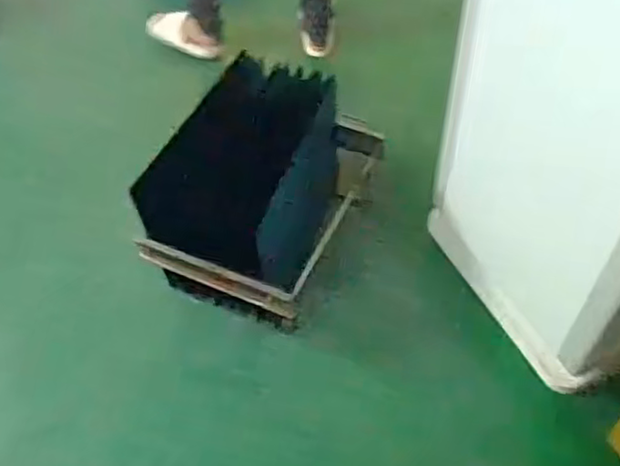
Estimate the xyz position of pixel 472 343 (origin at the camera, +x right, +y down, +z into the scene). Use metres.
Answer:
(0.402, 0.274, 1.691)

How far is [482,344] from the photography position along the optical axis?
1.680 metres

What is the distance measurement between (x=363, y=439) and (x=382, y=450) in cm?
5.3

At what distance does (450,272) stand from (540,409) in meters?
0.428

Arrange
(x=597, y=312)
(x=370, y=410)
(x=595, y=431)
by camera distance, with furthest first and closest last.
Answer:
1. (x=370, y=410)
2. (x=595, y=431)
3. (x=597, y=312)

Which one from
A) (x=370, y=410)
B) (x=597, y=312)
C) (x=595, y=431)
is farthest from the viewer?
(x=370, y=410)

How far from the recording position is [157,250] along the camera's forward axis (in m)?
1.616

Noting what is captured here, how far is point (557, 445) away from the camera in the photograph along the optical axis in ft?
5.141

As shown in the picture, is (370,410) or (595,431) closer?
(595,431)

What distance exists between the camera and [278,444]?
1719 mm

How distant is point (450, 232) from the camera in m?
1.836

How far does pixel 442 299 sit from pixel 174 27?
1.384 meters

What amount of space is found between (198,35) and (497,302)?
1.423 meters

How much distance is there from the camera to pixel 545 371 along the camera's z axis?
1605 mm

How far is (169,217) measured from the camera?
5.286 feet

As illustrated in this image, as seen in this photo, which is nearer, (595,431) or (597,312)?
(597,312)

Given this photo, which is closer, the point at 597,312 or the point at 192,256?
the point at 597,312

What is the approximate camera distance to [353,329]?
1763mm

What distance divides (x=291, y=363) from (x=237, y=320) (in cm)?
18.2

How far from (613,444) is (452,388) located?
371mm

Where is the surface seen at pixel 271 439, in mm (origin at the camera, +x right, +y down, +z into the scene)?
(-97, 523, 1725)

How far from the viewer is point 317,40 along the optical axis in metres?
2.454

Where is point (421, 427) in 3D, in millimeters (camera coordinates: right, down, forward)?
(272, 477, 1672)
